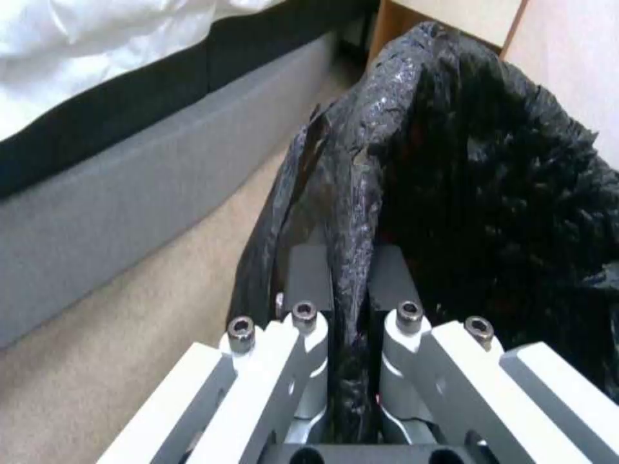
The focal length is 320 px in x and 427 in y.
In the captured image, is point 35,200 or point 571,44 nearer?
point 35,200

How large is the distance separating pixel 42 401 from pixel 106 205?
0.21 meters

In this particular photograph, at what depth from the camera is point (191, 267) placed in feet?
1.96

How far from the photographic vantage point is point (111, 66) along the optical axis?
0.38 m

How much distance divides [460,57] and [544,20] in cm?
127.8

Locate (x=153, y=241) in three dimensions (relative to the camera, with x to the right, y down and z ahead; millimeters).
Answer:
(-296, 8, 586)

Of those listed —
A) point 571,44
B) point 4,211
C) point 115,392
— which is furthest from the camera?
point 571,44

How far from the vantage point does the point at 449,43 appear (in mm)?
158

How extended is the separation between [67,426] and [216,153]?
41.0cm

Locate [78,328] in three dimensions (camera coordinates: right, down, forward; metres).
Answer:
(-0.364, 0.108, 0.489)

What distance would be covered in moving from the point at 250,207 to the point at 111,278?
29.4 centimetres

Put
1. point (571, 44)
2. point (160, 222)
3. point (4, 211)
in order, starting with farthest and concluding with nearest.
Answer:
point (571, 44) > point (160, 222) > point (4, 211)

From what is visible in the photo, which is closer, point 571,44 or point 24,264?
point 24,264

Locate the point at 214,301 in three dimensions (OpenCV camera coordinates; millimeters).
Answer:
(-175, 87, 566)

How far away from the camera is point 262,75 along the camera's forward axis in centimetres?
71.7

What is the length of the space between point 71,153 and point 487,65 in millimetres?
470

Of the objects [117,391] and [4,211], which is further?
[117,391]

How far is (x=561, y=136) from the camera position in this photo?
0.18m

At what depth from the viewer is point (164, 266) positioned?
586 mm

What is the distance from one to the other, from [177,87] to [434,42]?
46.9 centimetres

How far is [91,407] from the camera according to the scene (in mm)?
429

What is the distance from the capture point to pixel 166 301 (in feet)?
1.79

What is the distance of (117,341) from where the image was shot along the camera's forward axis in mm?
489
